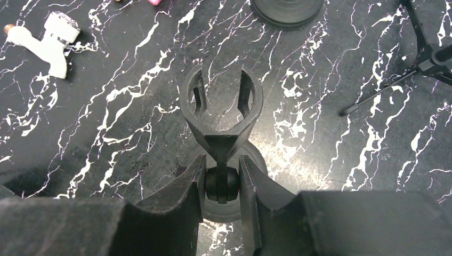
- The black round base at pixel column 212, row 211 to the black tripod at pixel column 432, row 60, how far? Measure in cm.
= 33.2
